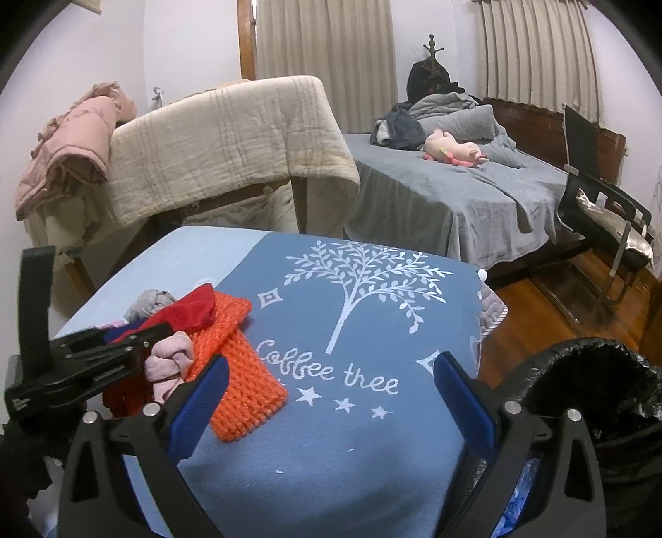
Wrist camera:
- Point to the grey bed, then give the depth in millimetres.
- (454, 186), 719 mm
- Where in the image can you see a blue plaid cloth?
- I can't find the blue plaid cloth in this picture.
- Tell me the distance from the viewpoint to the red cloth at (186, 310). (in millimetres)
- 213 mm
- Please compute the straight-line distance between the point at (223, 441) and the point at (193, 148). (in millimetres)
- 602 mm
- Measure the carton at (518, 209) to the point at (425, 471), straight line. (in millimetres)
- I can't answer that: there isn't a carton in the photo.
